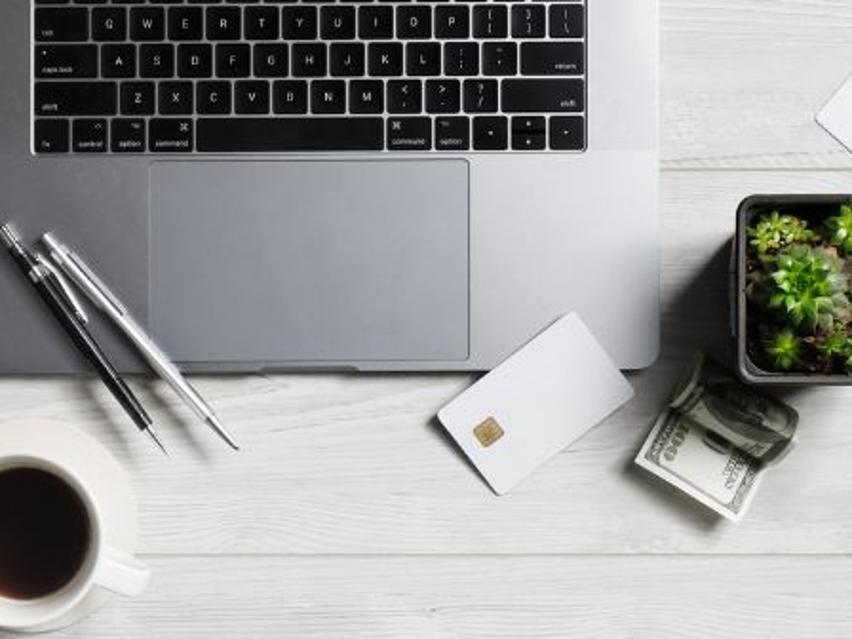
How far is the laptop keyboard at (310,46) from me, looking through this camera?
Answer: Approx. 32.4 inches
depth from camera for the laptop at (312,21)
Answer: Approx. 32.4 inches
